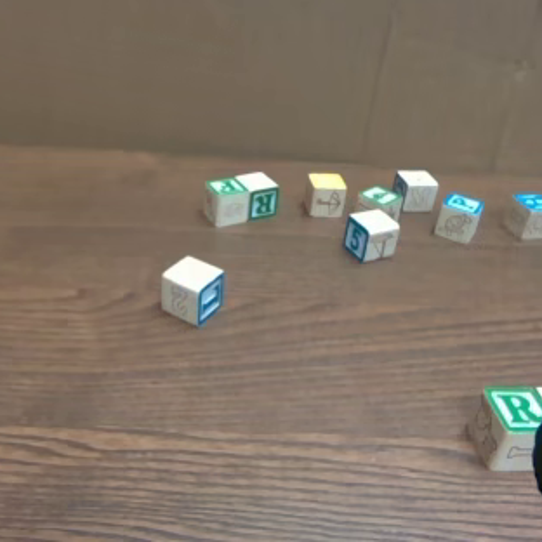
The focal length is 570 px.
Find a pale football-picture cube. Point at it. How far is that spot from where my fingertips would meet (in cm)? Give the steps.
Where the fingertips would meet: at (230, 430), depth ≈ 9.5 cm
Pale football-picture cube: at (193, 280), depth ≈ 36.7 cm
Ahead = object depth - fingertip depth = 36.7 - 9.5 = 27.2 cm
Right of the fingertips ≈ -2.7 cm
Down from the fingertips ≈ -0.2 cm
Distance = sqrt(ahead^2 + right^2 + down^2) = sqrt(27.2^2 + (-2.7)^2 + (-0.2)^2) = 27.3 cm
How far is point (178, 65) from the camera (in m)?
0.58
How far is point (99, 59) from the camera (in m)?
0.58
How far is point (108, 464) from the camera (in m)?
0.28
